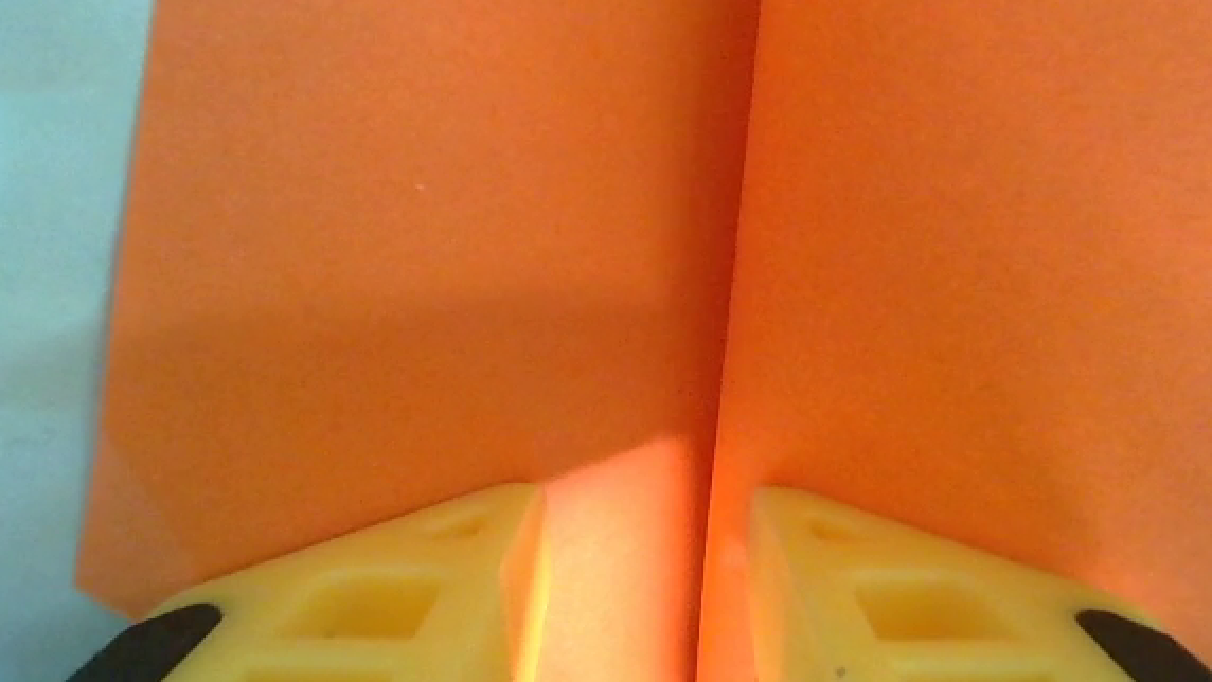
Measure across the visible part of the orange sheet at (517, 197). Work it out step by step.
Actual size ≈ 5.6 cm
Opposite edges: (135, 159), (734, 219)
Apparent size = √((734 - 135)² + (219 - 159)²) = 602 px
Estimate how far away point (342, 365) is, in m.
0.07
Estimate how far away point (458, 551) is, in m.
0.07
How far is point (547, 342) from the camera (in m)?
0.08
